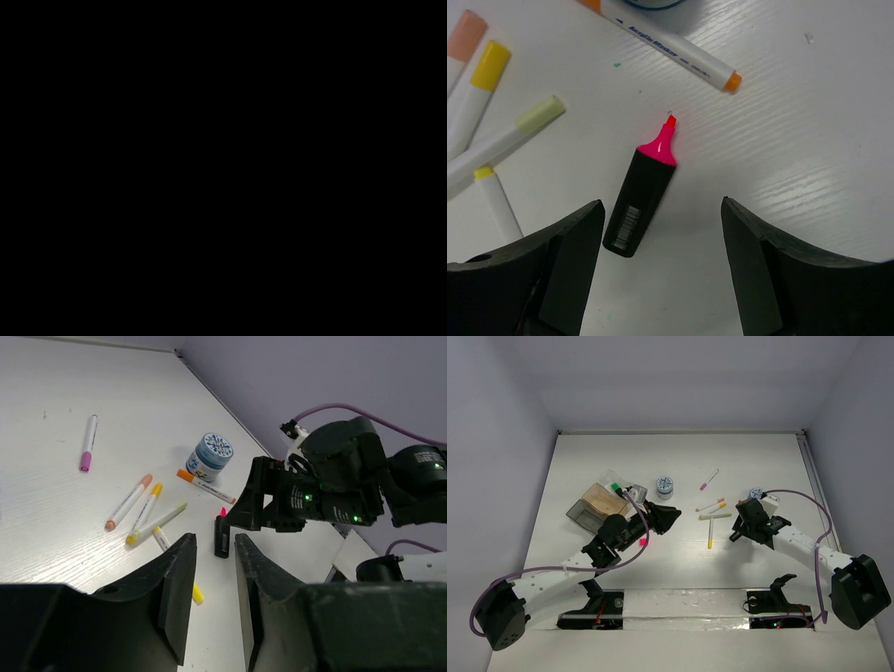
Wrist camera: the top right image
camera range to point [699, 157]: 18.2 cm.
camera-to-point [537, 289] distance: 7.7 cm.
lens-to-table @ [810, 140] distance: 17.3 cm.
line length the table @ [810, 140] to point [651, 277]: 14.5 cm.
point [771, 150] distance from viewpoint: 17.6 cm.
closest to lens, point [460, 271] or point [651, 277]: Point [460, 271].
